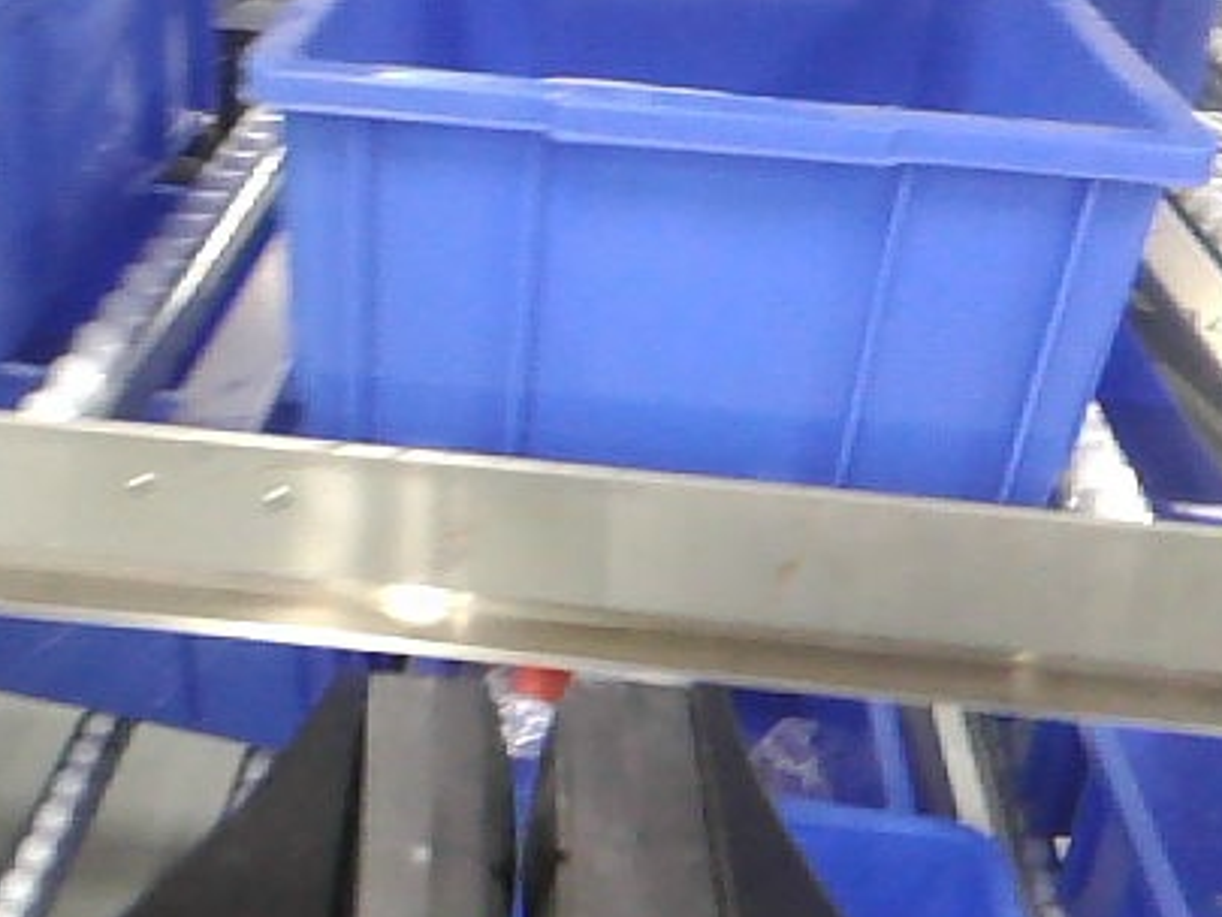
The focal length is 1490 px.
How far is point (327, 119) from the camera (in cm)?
55.9
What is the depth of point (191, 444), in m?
0.601
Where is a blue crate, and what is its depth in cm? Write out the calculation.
Location: (734, 179)
Endpoints: (290, 136), (1147, 215)
Span in the image = sqrt((1147 - 290)**2 + (215 - 136)**2) = 861 px
True span ~ 32.2 cm
Depth = focal length * true span / span in the image = 1490 * 32.2 / 861 = 55.7 cm
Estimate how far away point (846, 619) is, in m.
0.609
